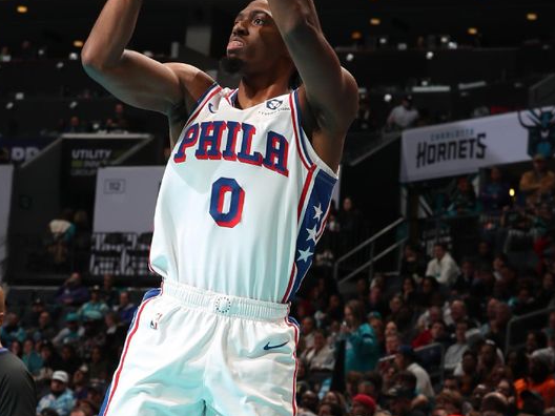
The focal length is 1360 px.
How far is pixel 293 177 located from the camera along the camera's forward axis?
4892 mm

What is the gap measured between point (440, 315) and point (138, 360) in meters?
12.4

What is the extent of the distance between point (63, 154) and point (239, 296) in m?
23.7

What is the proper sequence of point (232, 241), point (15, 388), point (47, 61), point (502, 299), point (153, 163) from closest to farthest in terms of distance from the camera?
1. point (232, 241)
2. point (15, 388)
3. point (502, 299)
4. point (153, 163)
5. point (47, 61)

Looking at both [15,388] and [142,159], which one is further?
[142,159]

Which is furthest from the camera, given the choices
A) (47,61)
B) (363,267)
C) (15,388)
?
(47,61)

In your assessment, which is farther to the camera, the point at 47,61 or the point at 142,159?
the point at 47,61

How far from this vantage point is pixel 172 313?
191 inches

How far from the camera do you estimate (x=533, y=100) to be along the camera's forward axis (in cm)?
2575

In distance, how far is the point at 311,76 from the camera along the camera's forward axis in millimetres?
4803

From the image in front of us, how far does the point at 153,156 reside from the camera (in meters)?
27.0

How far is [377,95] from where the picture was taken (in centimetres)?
2798

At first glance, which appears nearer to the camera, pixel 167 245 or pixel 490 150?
pixel 167 245

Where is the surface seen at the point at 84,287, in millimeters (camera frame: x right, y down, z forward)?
(-3365, 1386, 23706)

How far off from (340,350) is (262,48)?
32.8 feet

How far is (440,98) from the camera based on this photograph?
2752 centimetres

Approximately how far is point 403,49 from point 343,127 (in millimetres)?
25719

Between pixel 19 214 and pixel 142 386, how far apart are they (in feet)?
76.3

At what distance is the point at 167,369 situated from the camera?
473 cm

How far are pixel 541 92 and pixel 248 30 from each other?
70.6 ft

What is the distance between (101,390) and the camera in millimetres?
16457

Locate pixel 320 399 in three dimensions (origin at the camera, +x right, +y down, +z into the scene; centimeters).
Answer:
(42, 191, 1368)

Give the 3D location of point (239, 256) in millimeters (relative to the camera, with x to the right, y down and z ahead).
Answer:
(-136, 174, 4848)
